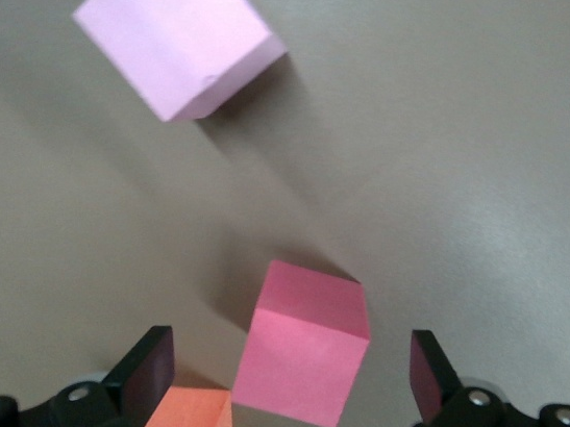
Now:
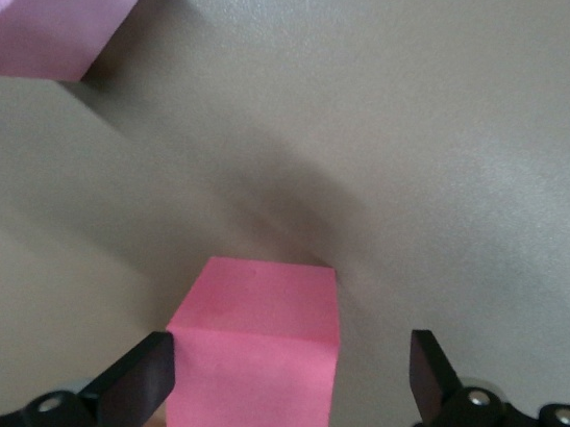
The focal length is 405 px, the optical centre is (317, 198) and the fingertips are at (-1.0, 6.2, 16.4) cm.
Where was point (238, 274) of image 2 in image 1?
[295, 277]
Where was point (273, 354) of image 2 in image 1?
[323, 339]
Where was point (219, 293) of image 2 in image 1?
[285, 290]
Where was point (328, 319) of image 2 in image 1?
[361, 320]
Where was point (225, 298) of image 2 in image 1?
[290, 293]
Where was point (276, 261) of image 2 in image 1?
[321, 272]
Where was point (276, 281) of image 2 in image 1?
[323, 287]
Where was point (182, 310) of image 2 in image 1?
[264, 298]
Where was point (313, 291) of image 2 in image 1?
[348, 299]
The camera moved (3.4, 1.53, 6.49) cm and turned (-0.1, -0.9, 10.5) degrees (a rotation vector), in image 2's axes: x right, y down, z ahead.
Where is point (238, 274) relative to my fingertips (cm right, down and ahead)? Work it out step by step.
Match in image 1: (295, 277)
Lens distortion: small
Without the rotation = (295, 277) rotated by (0.1, 0.9, -10.5) degrees = (316, 278)
Parallax in x = 316 - 238 = 78 px
Pixels from centre = 316 - 317 = -1 px
Depth = (focal length * move right - pixels from centre * move ahead) / parallax = (405 * 3.4 - (-1) * 6.49) / 78 = (1377 - (-6.49)) / 78 = 1383.49 / 78 = 17.7 cm
Right of the camera = (x - centre x) * depth / focal length = (238 - 317) * 17.7 / 405 = -3.5 cm
Down from the camera = (y - centre y) * depth / focal length = (274 - 198) * 17.7 / 405 = 3.3 cm
From the fingertips = (right, down, depth) - fingertips = (-3.5, 3.3, 17.7) - (-1.0, 6.2, 16.4) = (-2.5, -2.9, 1.3) cm
Would the fingertips close on that exact spot? no
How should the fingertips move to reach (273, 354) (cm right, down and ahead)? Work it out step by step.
Match in image 1: (323, 339)
Lens distortion: small
Without the rotation = (323, 339) rotated by (0.1, 0.9, -10.5) degrees = (355, 334)
Parallax in x = 355 - 273 = 82 px
Pixels from centre = 355 - 317 = 38 px
Depth = (focal length * move right - pixels from centre * move ahead) / parallax = (405 * 3.4 - 38 * 6.49) / 82 = (1377 - 246.62) / 82 = 1130.38 / 82 = 13.8 cm
Right of the camera = (x - centre x) * depth / focal length = (273 - 317) * 13.8 / 405 = -1.5 cm
Down from the camera = (y - centre y) * depth / focal length = (354 - 198) * 13.8 / 405 = 5.3 cm
From the fingertips = (right, down, depth) - fingertips = (-1.5, 5.3, 13.8) - (-1.0, 6.2, 16.4) = (-0.5, -0.9, -2.6) cm
Would the fingertips close on that exact spot? maybe
